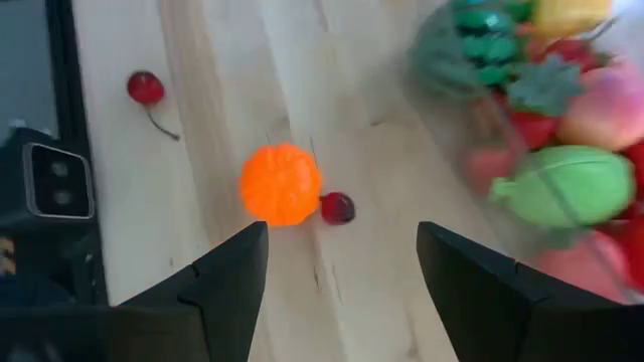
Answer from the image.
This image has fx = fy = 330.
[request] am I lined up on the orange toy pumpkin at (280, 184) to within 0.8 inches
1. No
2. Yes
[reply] 1
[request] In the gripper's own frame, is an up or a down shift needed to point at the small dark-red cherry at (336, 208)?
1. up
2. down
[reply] 2
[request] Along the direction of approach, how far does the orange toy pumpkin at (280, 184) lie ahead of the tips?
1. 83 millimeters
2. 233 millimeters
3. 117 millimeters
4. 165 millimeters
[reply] 1
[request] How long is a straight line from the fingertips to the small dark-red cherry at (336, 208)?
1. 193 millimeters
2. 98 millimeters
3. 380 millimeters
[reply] 2
